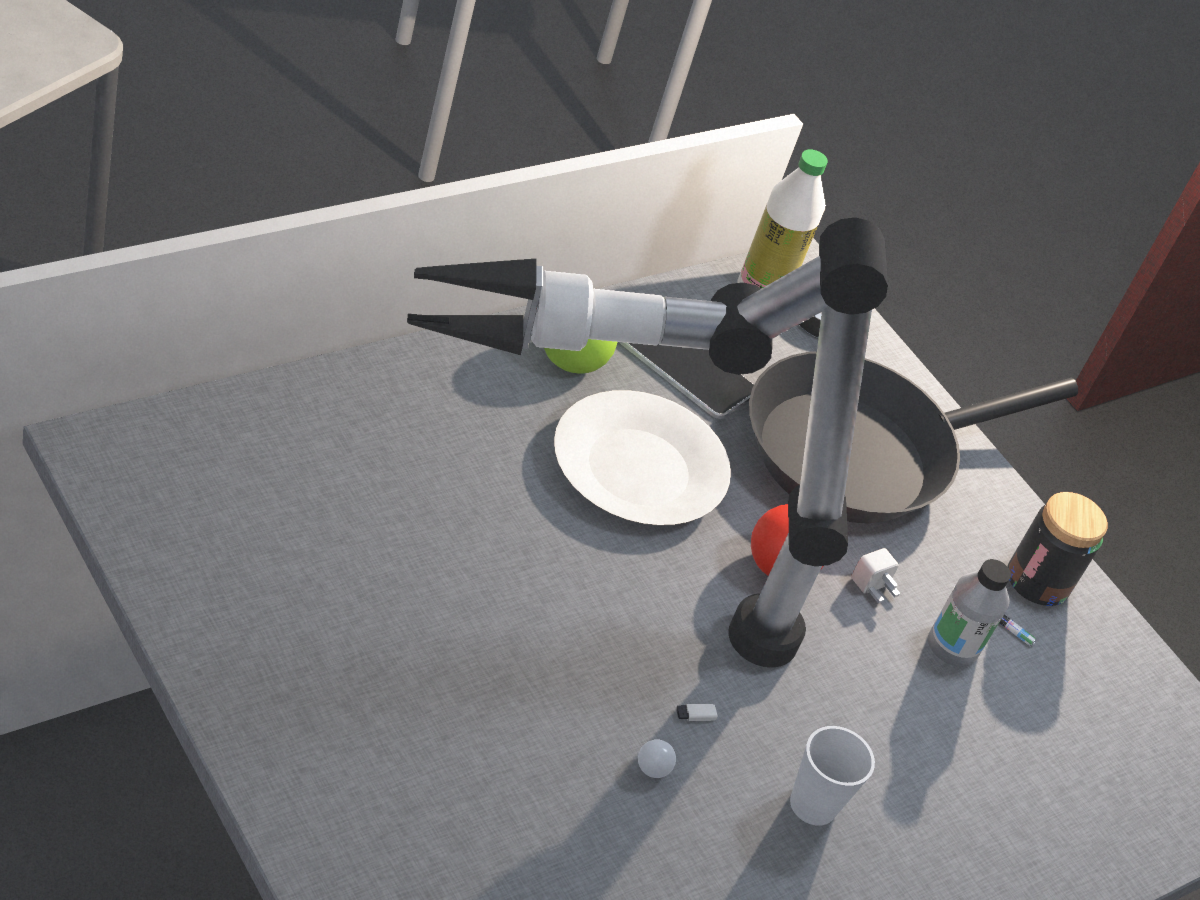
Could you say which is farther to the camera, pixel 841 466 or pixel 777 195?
pixel 777 195

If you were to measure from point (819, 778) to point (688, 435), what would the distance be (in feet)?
1.589

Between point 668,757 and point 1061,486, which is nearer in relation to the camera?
point 668,757

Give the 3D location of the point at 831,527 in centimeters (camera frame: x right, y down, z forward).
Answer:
(21.2, 7.1, 188.3)

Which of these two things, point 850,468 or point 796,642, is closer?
point 796,642

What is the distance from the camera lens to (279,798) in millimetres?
1790

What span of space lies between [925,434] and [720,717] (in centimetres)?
48.8

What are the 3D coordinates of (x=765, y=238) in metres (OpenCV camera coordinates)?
(0.189, -0.242, 2.345)

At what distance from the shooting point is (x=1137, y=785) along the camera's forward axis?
203.4 centimetres

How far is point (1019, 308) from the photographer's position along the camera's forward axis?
142.13 inches

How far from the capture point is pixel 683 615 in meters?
2.046

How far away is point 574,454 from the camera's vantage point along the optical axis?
214.7 centimetres

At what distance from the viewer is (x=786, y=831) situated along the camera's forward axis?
74.60 inches

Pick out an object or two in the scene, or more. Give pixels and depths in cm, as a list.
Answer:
- phone (696, 377): 227.9 cm
- battery (1017, 630): 212.8 cm

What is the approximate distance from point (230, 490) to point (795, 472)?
0.609 metres

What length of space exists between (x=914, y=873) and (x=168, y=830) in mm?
1018

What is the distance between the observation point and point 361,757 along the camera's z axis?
1.840 metres

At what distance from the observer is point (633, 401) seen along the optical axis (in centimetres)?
221.5
